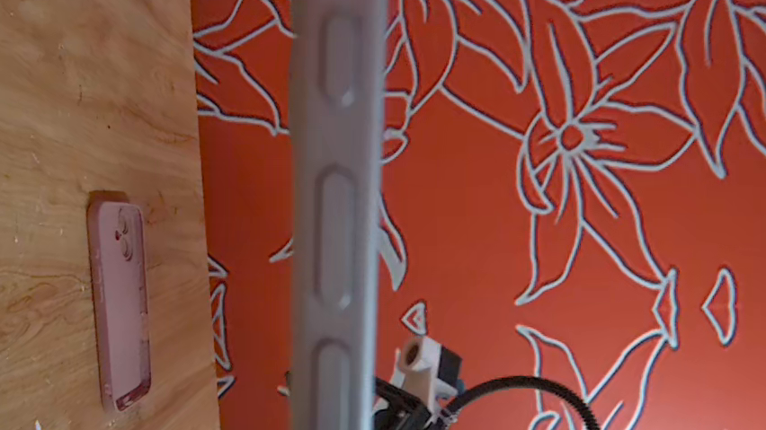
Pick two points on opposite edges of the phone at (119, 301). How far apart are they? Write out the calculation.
True size ≈ 15.5 cm
Edge pixels: (115, 198), (125, 409)
Apparent size = sqrt((125 - 115)^2 + (409 - 198)^2) = 211 px
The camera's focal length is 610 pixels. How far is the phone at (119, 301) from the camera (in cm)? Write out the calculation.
Depth = focal length * true size / apparent size = 610 * 15.5 / 211 = 44.8 cm
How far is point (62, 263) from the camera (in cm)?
39.9
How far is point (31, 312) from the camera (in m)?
0.364
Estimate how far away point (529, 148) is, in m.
0.754
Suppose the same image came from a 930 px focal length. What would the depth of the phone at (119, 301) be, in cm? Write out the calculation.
Depth = focal length * true size / apparent size = 930 * 15.5 / 211 = 68.3 cm
